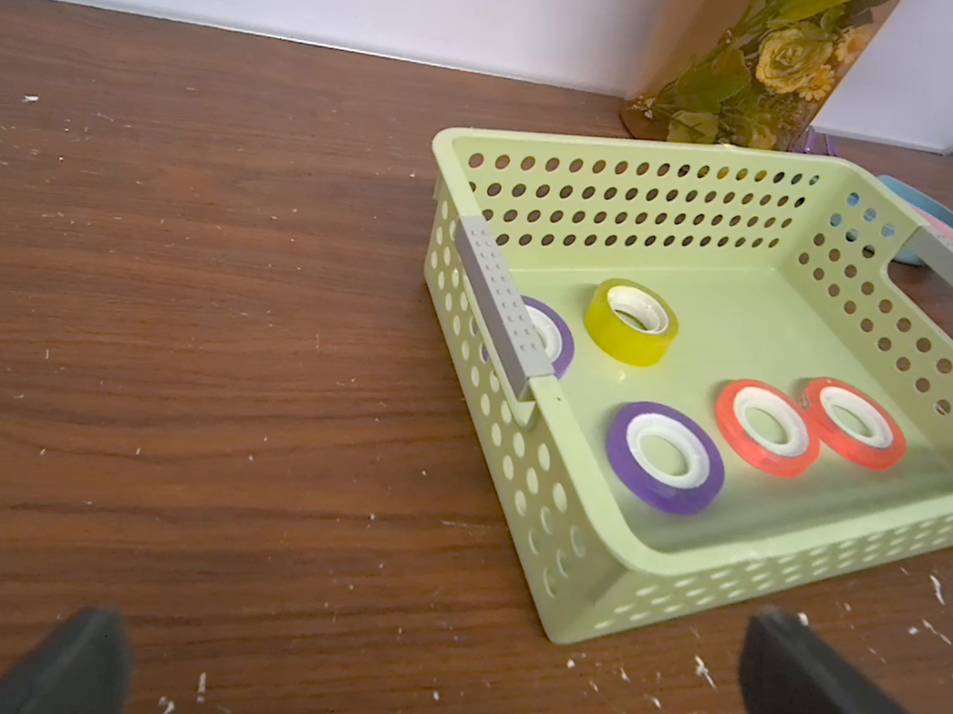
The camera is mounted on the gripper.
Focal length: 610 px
forward gap from the gripper tips along the gripper's pointing direction to the purple tape roll at column 682, row 492 (cm): 15
tool tip to the red tape roll at column 870, row 447 along axis (cm): 20
the red tape roll at column 870, row 447 left/right of gripper: right
the purple tape roll at column 682, row 492 lateral displacement from the fingertips (cm): 11 right
